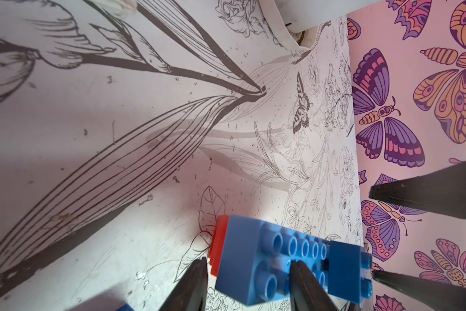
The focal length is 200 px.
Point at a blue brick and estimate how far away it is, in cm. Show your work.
Location: (350, 261)
Opposite edges: (327, 272), (367, 272)
Apparent size = 367 - 327 = 40 px
True size ≈ 2.6 cm
Depth = focal length × true size / apparent size = 200 × 2.6 / 40 = 13.0 cm
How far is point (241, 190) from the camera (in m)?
0.198
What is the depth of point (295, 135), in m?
0.295
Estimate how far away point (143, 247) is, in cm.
12.5
